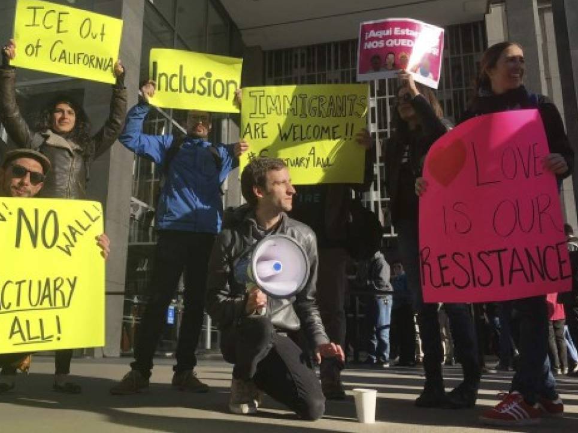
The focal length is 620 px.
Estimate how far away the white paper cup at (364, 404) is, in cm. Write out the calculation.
Endpoints: (365, 388), (365, 423)
Real size ≈ 15.1 cm
Size in pixels = 423 - 388 = 35 px
Distance from the camera = focal length * real size / size in pixels = 620 * 15.1 / 35 = 267.5 cm
